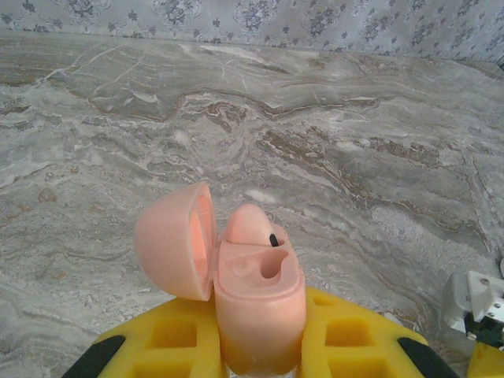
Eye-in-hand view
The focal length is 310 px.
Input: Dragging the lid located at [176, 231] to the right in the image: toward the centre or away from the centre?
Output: toward the centre
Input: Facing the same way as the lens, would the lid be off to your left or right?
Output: left
